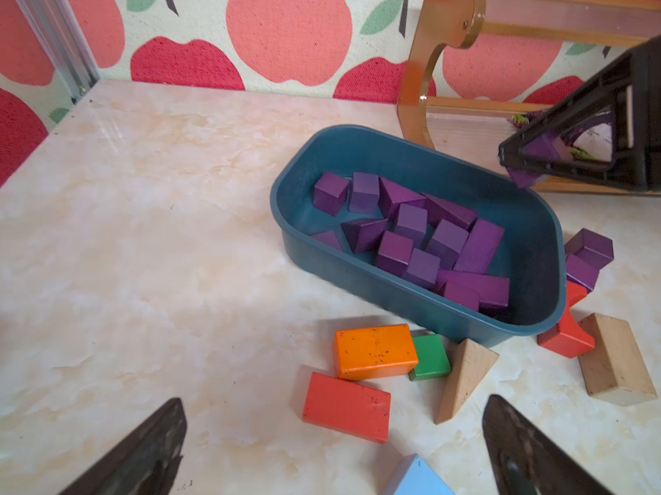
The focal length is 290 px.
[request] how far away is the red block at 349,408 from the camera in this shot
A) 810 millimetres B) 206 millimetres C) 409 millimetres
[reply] B) 206 millimetres
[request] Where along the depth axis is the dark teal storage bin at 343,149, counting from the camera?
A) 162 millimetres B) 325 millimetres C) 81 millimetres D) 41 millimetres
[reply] B) 325 millimetres
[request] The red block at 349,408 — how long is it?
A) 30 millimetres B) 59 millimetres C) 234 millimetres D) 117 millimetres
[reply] B) 59 millimetres
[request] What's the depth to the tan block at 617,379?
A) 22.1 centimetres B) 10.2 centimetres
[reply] A) 22.1 centimetres
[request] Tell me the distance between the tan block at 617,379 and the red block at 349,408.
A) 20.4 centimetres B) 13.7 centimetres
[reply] A) 20.4 centimetres
